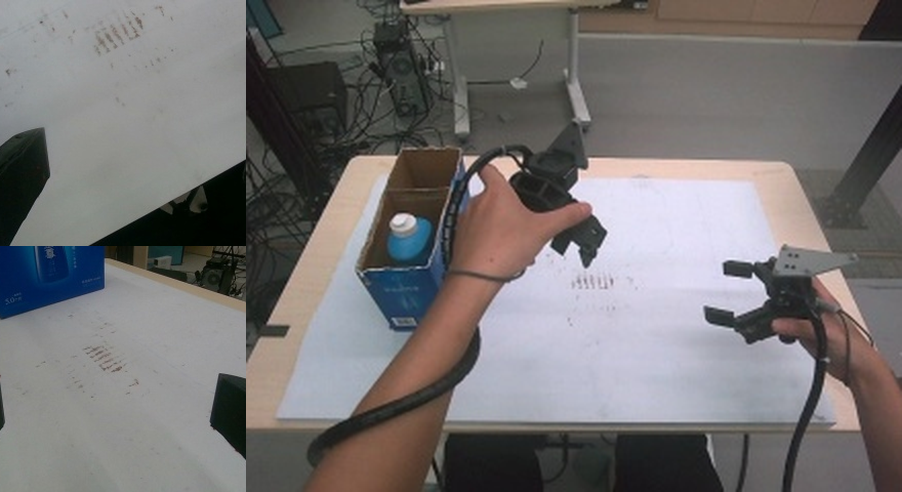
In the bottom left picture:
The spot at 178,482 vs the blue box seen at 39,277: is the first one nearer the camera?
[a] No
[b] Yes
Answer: [b]
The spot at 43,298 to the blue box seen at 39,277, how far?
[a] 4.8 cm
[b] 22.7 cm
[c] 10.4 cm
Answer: [a]
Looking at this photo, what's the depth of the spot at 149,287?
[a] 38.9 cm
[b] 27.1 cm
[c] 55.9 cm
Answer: [c]
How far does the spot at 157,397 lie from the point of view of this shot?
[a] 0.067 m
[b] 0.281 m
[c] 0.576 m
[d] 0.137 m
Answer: [b]
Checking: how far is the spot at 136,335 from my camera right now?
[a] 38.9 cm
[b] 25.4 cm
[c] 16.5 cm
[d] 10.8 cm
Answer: [a]
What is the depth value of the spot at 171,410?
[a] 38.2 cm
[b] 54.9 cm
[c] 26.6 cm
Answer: [c]
